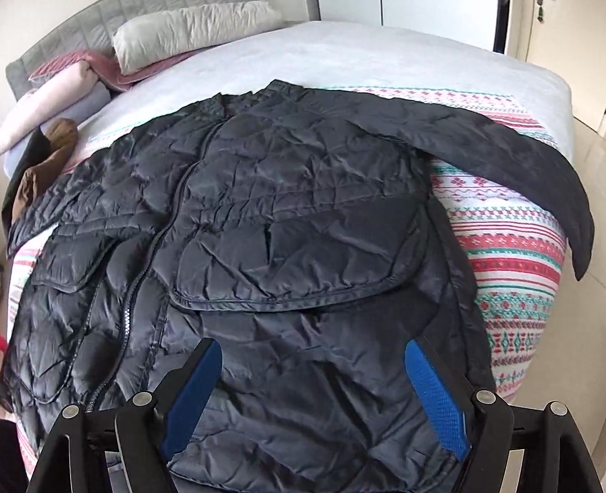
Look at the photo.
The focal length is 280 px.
Is the camera more than 9 centimeters away from the spot at <303, 230>? (yes/no) -> yes
Please tell me the depth of the spot at <319, 359> as seen from the camera. Measure in cm. Digits only. -> 15.1
Work out whether the spot at <75, 296> or the spot at <469, 88> is the more distant one. -> spot at <469, 88>
Quick one: depth of the spot at <199, 187>, in cm? Digits only. -> 30.7
Which of the spot at <341, 255> and the spot at <498, 151> is at the greater distance from the camera? -> spot at <498, 151>
Estimate the distance that separates the spot at <341, 255> and the spot at <498, 151>. Measure in cm. Digits only. -> 26.6
